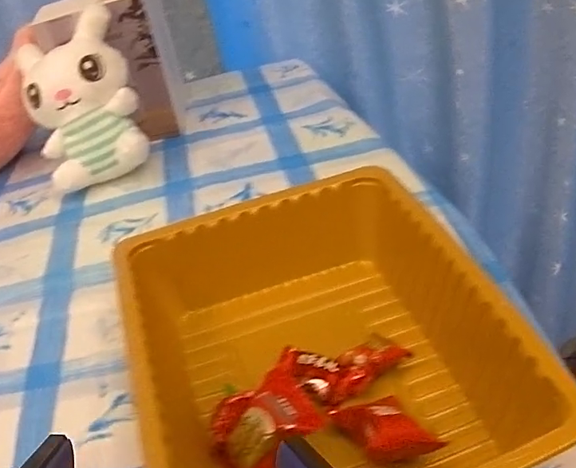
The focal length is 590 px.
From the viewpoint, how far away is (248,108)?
73.4 centimetres

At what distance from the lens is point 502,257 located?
1.059 meters

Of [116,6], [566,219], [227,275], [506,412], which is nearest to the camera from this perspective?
[506,412]

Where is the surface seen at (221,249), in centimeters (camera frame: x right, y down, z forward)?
(-4.8, 1.1, 43.6)

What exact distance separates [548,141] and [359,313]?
68.0 cm

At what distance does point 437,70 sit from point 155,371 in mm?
682

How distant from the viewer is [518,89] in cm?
87.3

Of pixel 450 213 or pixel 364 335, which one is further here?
pixel 450 213

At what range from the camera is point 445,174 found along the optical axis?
0.944 m

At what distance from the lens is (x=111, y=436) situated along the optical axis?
360mm

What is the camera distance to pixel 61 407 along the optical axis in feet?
1.257

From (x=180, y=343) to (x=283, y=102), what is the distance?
408 millimetres

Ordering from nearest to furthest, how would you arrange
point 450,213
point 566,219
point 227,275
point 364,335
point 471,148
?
point 364,335
point 227,275
point 450,213
point 471,148
point 566,219

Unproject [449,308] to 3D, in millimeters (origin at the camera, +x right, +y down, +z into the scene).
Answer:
(103, 45, 367)

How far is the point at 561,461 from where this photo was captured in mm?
302

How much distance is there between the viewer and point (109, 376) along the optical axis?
0.403 m

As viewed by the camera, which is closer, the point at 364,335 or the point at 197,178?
the point at 364,335

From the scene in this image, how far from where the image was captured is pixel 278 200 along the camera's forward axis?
17.34 inches

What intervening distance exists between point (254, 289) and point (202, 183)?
181 mm

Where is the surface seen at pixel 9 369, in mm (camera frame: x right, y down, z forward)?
(-213, 103, 419)

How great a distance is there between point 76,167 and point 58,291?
0.552 ft

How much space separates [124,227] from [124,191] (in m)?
0.070
